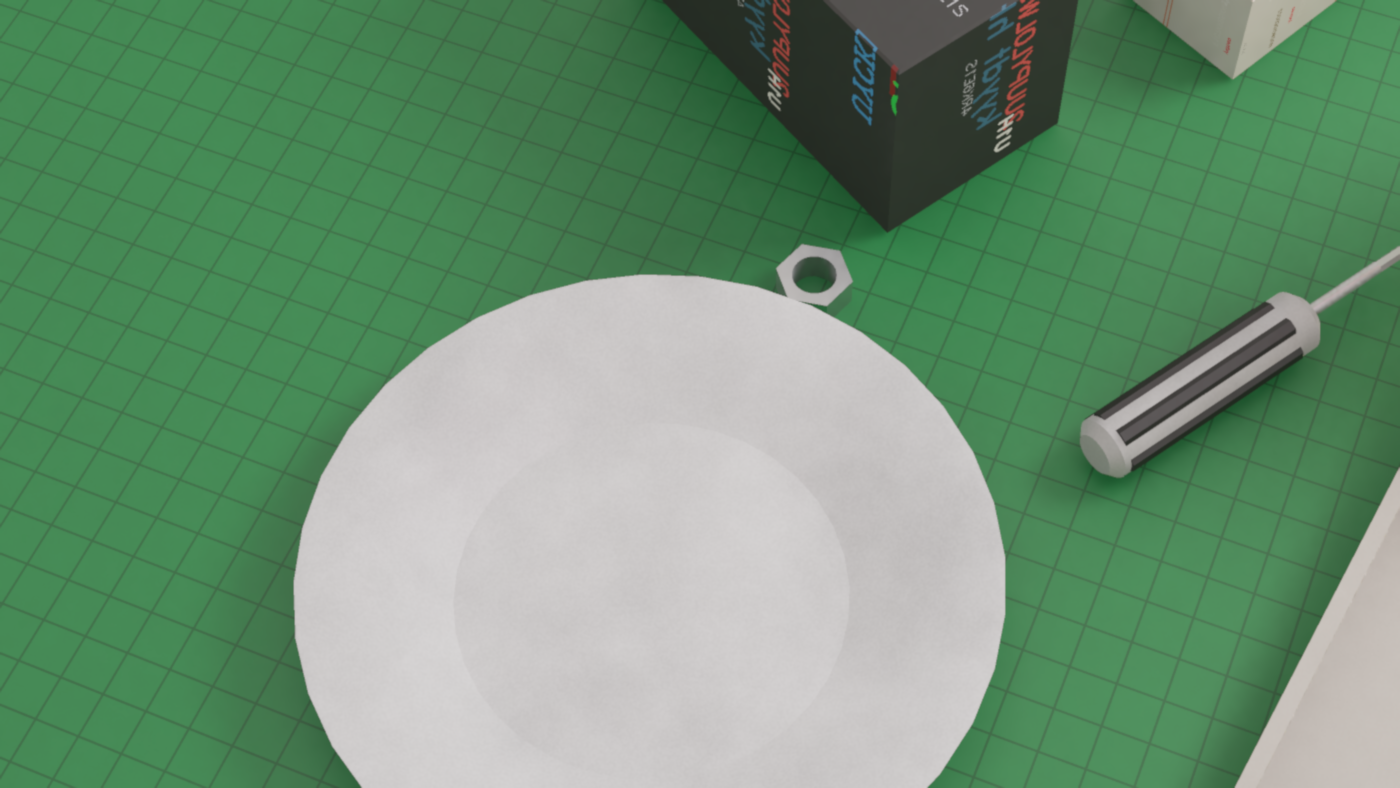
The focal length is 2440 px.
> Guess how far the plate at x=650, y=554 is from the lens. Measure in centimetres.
65.8 cm.
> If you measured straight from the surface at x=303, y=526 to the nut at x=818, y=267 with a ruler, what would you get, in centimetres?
16.6 cm.
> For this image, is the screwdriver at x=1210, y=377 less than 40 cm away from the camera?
No.
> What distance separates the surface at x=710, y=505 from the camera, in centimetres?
66.5 cm.
